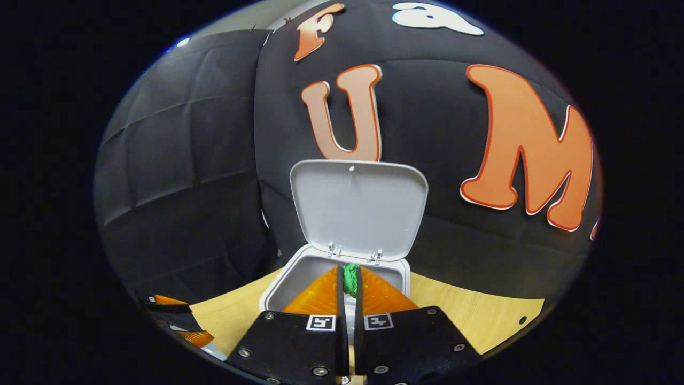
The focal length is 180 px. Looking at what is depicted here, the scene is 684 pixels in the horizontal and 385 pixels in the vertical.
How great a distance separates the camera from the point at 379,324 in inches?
2.21

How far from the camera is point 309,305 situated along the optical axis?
0.080 metres

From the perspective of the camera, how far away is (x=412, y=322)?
5.3 cm

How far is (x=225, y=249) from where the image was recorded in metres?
0.782

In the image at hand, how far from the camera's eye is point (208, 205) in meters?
0.593

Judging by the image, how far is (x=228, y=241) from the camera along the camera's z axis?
2.490 ft

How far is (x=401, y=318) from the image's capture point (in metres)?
0.057

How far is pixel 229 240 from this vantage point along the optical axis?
2.503ft
